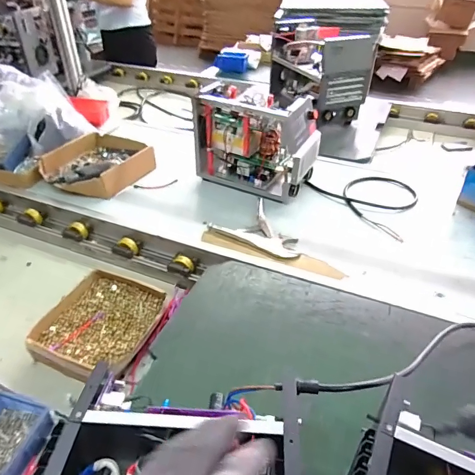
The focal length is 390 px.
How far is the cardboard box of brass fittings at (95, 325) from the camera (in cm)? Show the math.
Endpoints: (130, 278), (63, 374)
Real span ~ 22.8 cm
Span in pixels = sqrt((130 - 63)**2 + (374 - 278)**2) = 117 px
Depth = focal length * real span / span in pixels = 390 * 22.8 / 117 = 76.0 cm
